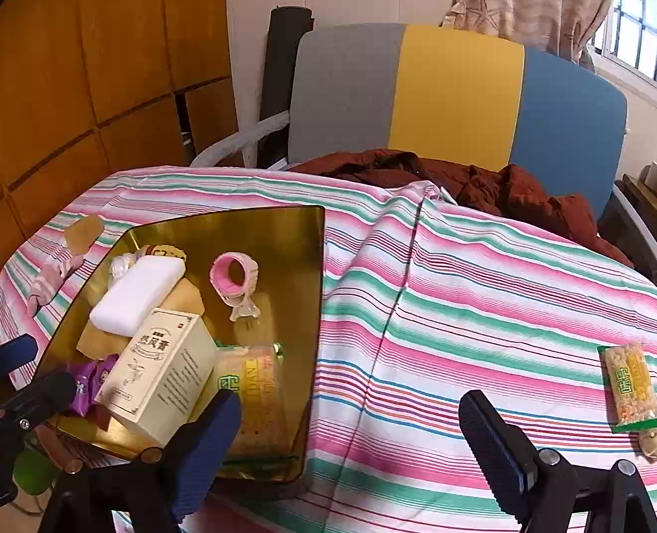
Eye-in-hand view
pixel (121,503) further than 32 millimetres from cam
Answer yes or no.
yes
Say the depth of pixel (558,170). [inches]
Depth: 27.3 inches.
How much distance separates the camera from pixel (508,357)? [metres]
It's roughly 0.238 metres from the lens.
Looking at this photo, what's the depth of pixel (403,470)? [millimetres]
That's 169 millimetres.
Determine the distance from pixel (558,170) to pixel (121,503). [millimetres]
About 1044 millimetres apart.
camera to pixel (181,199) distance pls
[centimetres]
Looks like 50.7 centimetres.
